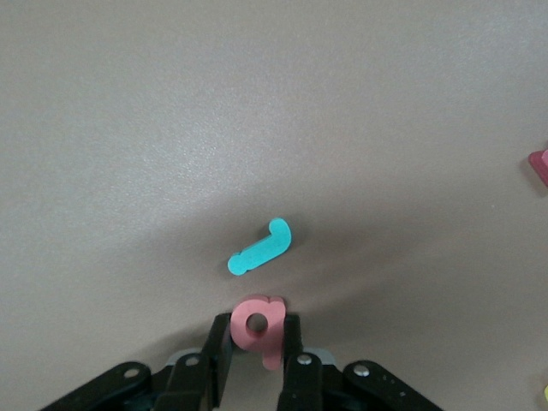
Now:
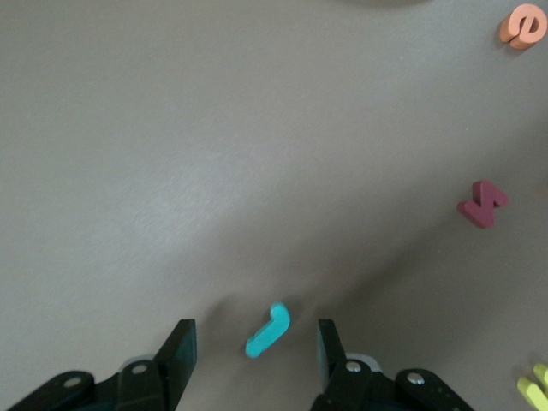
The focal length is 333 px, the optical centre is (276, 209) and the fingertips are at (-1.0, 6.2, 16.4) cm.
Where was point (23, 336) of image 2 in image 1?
out of view
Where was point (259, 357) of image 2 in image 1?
[244, 275]
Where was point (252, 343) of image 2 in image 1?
[237, 259]
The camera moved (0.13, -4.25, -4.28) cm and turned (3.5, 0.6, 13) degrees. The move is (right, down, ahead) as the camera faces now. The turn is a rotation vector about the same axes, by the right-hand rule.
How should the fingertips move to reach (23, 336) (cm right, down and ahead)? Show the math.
In image 1: out of view, so can't triangulate
Depth by eye ≈ 18.6 cm
Right of the camera ≈ -14.3 cm
Down from the camera ≈ 7.2 cm
From the fingertips = (right, down, depth) − fingertips = (-14.3, 7.2, 18.6) − (-1.0, 6.2, 16.4) = (-13.3, 1.0, 2.2) cm
Between the fingers? no
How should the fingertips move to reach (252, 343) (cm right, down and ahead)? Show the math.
In image 1: (237, 259)
Lens distortion: small
Corrected for the turn = (237, 259) rotated by (-3.5, -0.6, -13) degrees = (248, 288)
Disparity in y = 288 − 343 = -55 px
Pixels from centre = 288 − 209 = 79 px
Depth = (focal length × move down − pixels from centre × move ahead) ÷ disparity = (333 × (-4.25) − 79 × (-4.28)) ÷ (-55) = (-1415.25 − (-338.12)) ÷ (-55) = -1077.13 ÷ (-55) = 19.6 cm
Right of the camera = (x − centre x) × depth ÷ focal length = (252 − 276) × 19.6 ÷ 333 = -1.4 cm
Down from the camera = (y − centre y) × depth ÷ focal length = (343 − 209) × 19.6 ÷ 333 = 7.9 cm
From the fingertips = (right, down, depth) − fingertips = (-1.4, 7.9, 19.6) − (-1.0, 6.2, 16.4) = (-0.4, 1.7, 3.2) cm
Between the fingers? no
